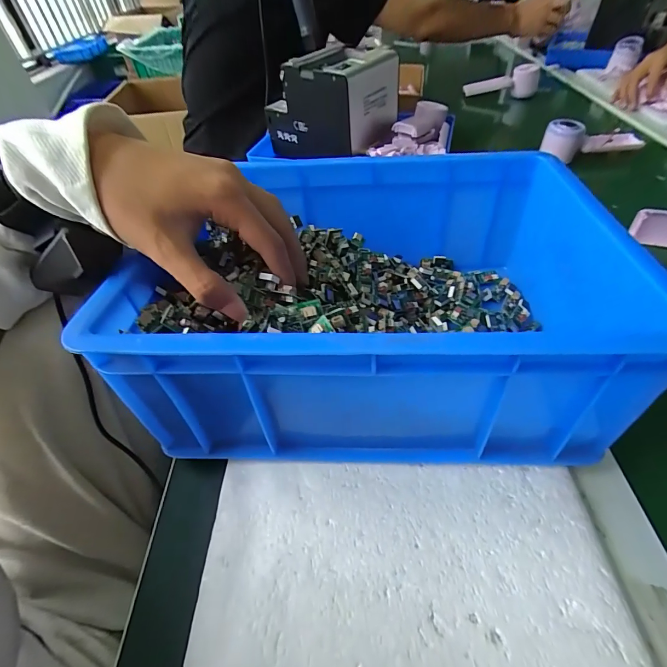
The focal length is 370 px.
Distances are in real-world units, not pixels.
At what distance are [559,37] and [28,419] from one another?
1521 millimetres

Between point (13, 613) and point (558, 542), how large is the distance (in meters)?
0.373

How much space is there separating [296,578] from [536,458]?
178 millimetres

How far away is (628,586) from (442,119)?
653 millimetres

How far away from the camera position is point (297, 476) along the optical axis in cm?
26.9

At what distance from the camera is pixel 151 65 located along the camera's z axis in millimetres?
1351

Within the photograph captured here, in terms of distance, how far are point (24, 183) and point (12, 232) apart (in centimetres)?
5.3

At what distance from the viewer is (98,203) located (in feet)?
0.707

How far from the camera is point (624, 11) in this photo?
922 millimetres

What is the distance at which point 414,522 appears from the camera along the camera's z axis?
0.788 ft

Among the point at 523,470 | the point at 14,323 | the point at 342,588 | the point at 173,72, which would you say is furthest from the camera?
the point at 173,72

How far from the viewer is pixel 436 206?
0.380 meters

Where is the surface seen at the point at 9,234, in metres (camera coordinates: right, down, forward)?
(-0.206, -0.063, 0.247)

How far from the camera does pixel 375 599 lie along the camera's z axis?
21.4 cm

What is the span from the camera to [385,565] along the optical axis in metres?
0.225

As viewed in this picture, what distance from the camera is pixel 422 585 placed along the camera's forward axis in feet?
0.709

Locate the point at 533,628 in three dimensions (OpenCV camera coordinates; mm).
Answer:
(112, 164, 197)

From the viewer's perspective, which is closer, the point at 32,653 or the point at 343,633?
the point at 343,633

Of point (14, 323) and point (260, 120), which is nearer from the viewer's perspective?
point (14, 323)

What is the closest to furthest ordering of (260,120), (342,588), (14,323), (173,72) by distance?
1. (342,588)
2. (14,323)
3. (260,120)
4. (173,72)

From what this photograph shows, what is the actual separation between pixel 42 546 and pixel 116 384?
197mm

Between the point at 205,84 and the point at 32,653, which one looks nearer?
the point at 32,653

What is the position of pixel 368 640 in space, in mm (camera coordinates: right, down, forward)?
(20, 171, 201)
